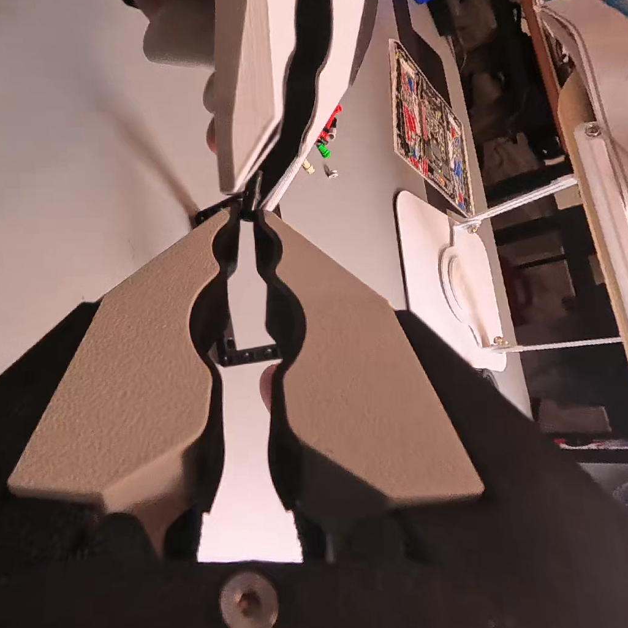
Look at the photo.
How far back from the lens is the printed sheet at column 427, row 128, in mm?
593 mm.
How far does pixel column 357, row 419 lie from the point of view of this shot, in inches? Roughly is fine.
3 in.
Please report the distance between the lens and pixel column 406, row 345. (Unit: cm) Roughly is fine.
9 cm.
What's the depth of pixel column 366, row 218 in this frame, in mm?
433 mm.
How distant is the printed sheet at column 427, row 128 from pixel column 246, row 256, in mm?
534 mm.
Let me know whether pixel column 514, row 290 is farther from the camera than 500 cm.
No.
